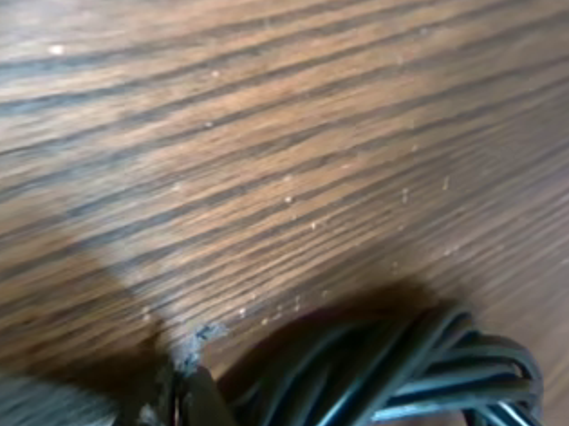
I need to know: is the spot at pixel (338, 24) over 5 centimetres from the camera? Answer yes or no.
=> Yes.
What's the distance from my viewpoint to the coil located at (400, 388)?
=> Measured from the camera, the coil located at (400, 388) is 12.0 centimetres away.
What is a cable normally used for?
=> Carrying power or signals
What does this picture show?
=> A blurry close-up of a wood-grain surface scattered with small pale specks, with a bundle of dark cable and a dark, partly visible object along the bottom edge.
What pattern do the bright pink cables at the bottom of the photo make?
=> The cables are black or dark grey, not pink, and they are looped in a bundle.
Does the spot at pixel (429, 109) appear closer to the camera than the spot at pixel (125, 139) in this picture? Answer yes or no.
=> No.
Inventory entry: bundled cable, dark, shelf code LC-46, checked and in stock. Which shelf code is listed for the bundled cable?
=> LC-46
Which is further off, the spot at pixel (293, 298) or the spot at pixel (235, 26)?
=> Between the spot at pixel (235, 26) and the spot at pixel (293, 298), the one that lies farther from the camera is the spot at pixel (293, 298).
